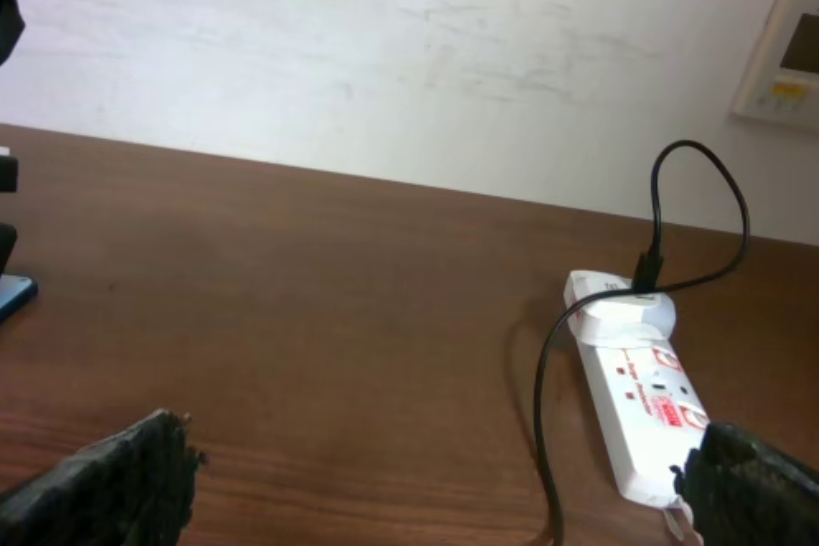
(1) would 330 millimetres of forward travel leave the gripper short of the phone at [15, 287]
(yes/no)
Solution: no
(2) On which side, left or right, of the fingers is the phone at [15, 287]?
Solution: left
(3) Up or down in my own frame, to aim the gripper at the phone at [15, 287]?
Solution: down
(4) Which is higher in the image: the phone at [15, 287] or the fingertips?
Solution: the phone at [15, 287]
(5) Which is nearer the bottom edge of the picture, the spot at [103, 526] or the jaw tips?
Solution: the spot at [103, 526]
